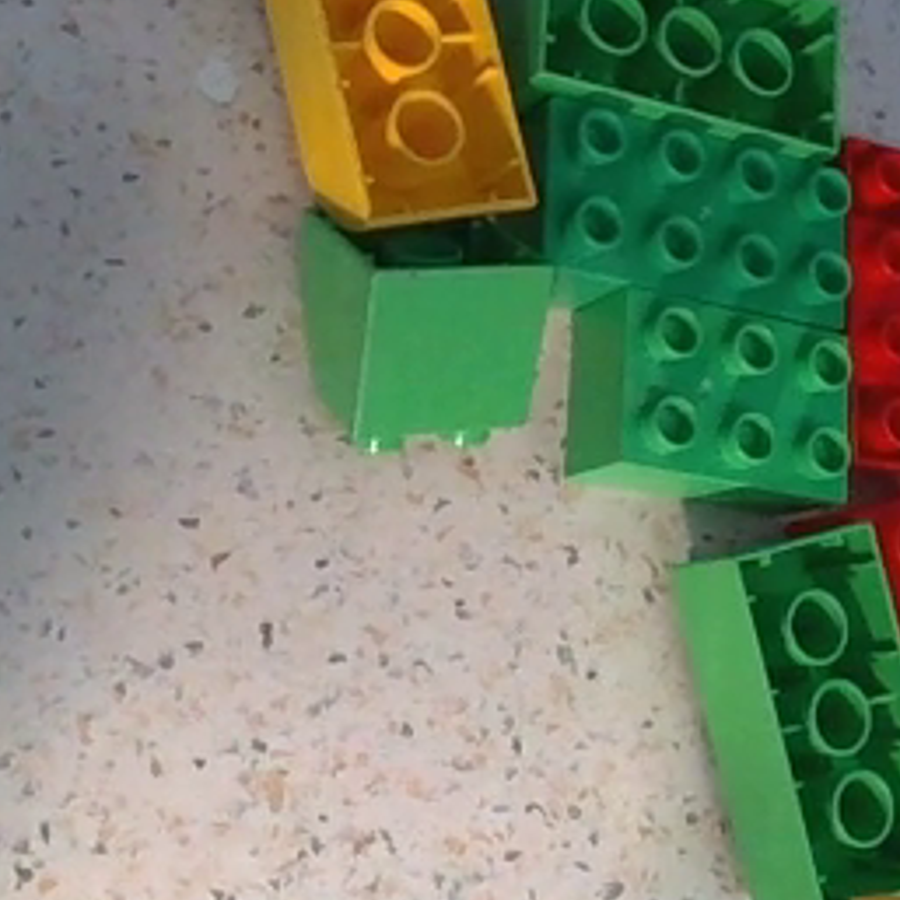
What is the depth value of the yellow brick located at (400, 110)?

From where the picture was taken, the yellow brick located at (400, 110) is about 224 millimeters away.

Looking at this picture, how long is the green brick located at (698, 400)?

The longest measurement of the green brick located at (698, 400) is around 51 millimeters.

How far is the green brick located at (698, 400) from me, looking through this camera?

The green brick located at (698, 400) is at a depth of 236 millimeters.

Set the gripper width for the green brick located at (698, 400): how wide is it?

The green brick located at (698, 400) is roughly 33 millimeters across.

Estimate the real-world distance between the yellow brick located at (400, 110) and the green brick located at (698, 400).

Straight-line distance, the yellow brick located at (400, 110) to the green brick located at (698, 400): 71 millimeters.

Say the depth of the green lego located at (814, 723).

The scene depth at the green lego located at (814, 723) is 232 millimeters.

